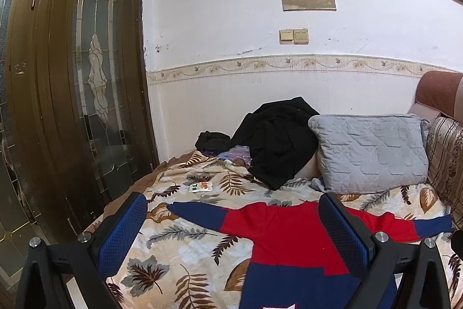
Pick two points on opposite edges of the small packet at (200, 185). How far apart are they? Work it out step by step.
Actual span ~ 10.3 cm
Edges: (189, 187), (212, 185)
Apparent span = sqrt((212 - 189)**2 + (187 - 185)**2) = 23 px
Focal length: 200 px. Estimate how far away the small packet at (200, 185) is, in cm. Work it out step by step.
Depth = focal length * actual span / apparent span = 200 * 10.3 / 23 = 89.6 cm
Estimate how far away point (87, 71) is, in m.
0.904
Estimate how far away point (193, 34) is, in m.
1.248
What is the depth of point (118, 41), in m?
1.092
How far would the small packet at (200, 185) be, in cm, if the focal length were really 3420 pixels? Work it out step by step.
Depth = focal length * actual span / apparent span = 3420 * 10.3 / 23 = 1531.6 cm
